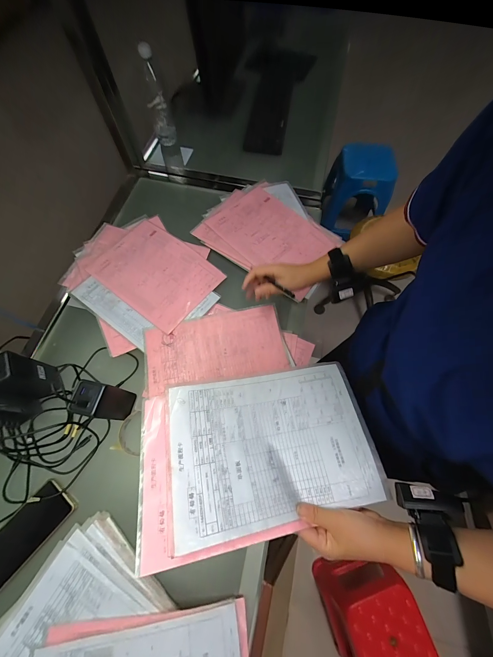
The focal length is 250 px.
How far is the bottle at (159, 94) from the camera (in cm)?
73.5
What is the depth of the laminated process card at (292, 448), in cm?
38.9
